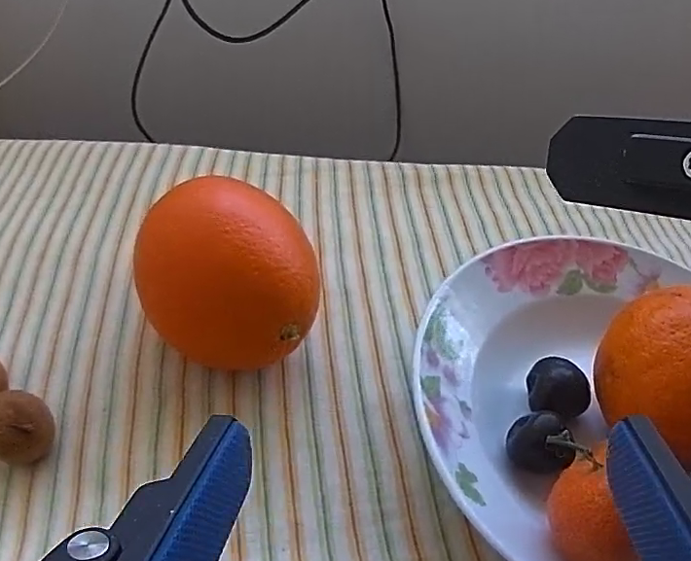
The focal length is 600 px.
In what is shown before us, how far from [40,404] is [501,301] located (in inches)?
6.92

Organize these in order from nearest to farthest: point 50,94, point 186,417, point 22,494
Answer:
1. point 22,494
2. point 186,417
3. point 50,94

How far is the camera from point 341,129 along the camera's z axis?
1.729 ft

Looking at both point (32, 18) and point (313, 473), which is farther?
point (32, 18)

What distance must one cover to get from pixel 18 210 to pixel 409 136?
14.35 inches

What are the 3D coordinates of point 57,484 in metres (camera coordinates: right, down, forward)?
(-0.098, 0.067, 0.176)

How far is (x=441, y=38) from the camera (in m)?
0.475

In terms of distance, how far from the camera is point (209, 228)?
0.190 m

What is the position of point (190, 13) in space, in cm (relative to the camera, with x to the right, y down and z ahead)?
(-13.0, -21.2, 43.8)

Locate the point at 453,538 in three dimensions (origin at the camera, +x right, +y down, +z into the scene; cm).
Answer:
(3.3, 8.3, 17.8)

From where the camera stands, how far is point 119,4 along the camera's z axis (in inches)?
16.88

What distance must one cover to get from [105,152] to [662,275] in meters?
0.296

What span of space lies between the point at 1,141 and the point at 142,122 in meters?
0.200

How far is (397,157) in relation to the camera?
55.6 cm

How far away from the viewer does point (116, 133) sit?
1.663 ft

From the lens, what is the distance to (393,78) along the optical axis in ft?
1.640

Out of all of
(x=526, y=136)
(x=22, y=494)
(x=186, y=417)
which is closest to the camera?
(x=22, y=494)

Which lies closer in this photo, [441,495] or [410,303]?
[441,495]

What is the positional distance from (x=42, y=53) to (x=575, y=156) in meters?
0.490

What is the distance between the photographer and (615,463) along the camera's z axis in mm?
102

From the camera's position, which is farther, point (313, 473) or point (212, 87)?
point (212, 87)

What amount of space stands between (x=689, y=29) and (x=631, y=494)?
1.769 feet

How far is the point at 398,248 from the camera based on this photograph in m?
0.283
